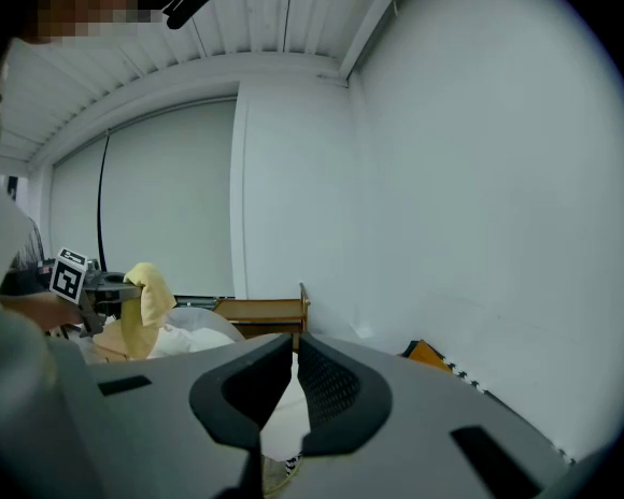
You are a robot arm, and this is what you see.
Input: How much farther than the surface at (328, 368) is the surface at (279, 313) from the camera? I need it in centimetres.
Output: about 96.7 cm
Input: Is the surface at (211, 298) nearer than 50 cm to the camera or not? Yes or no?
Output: no
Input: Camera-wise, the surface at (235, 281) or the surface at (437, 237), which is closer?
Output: the surface at (437, 237)
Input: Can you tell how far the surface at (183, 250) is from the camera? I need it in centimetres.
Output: about 122.5 cm
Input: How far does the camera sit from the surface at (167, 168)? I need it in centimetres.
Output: about 112.9 cm
